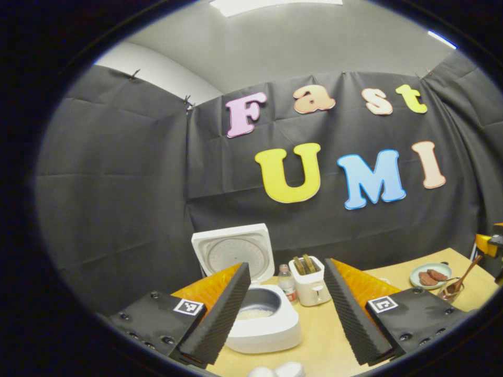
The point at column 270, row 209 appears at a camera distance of 93.7 centimeters.
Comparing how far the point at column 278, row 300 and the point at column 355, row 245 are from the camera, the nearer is the point at column 278, row 300.
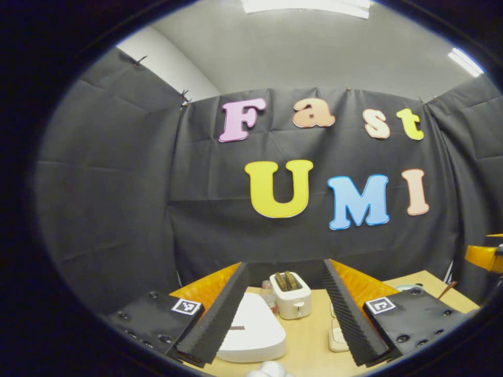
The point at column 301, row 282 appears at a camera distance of 57.5 centimeters.
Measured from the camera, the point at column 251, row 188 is 93.2 centimeters away.
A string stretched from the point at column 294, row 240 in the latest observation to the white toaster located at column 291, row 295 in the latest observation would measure 39.3 centimeters.
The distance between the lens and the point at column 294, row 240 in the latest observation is 85.2 centimeters.
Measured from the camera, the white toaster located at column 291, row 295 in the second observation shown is 49.9 centimeters away.
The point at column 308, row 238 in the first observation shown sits 85.5 centimeters from the camera.
